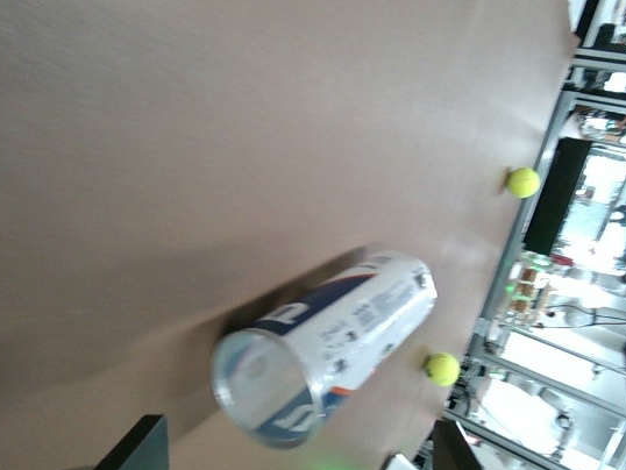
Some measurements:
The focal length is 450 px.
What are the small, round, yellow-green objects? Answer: Tennis balls
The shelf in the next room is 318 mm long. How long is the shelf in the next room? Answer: The shelf in the next room is 318 mm long.
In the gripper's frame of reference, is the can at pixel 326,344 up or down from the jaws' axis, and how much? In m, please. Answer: 0.013 m up
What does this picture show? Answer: A clear-ended container with a white, blue and orange printed label lies on its side on a brownish surface near two yellow-green balls, with a metal frame and a cluttered room in the background.
